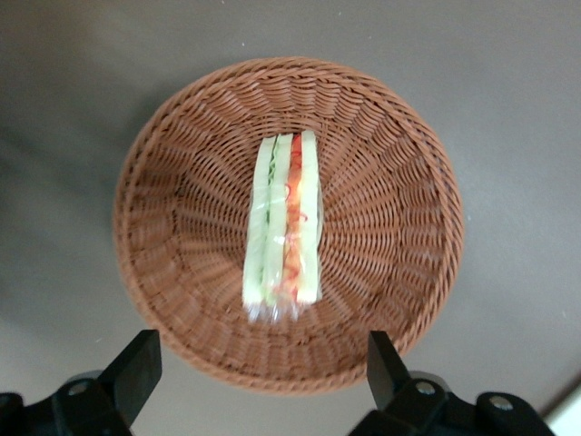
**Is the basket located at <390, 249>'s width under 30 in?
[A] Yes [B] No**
[A] Yes

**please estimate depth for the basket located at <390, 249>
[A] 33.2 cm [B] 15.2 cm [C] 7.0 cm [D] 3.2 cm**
[A] 33.2 cm

